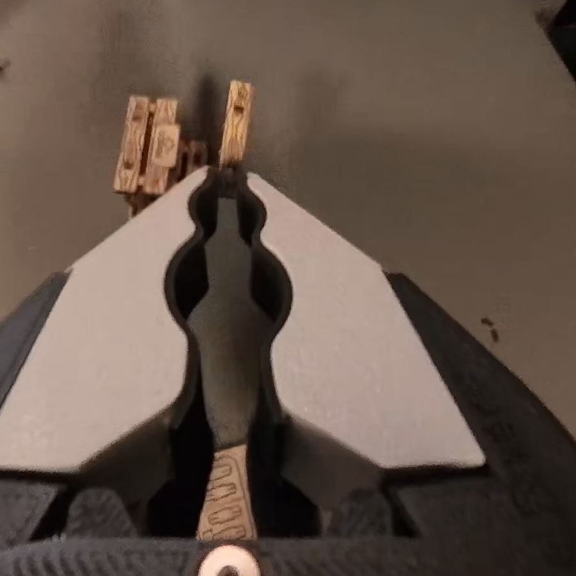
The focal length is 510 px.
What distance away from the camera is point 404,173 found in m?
0.203

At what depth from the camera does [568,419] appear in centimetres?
18.7

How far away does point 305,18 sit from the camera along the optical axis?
0.216m

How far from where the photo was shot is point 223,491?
0.518 ft

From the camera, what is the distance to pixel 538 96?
0.745 feet

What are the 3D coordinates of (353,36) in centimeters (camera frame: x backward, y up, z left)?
(-21.8, 11.2, -2.8)

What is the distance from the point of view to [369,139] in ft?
0.671

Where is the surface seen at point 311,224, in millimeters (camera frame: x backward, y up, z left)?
(-111, 15, -4)

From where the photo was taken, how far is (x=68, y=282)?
3.55 inches

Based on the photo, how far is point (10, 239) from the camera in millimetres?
165

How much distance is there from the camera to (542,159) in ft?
0.713

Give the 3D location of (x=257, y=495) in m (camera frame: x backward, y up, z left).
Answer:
(-0.160, -0.059, 0.010)
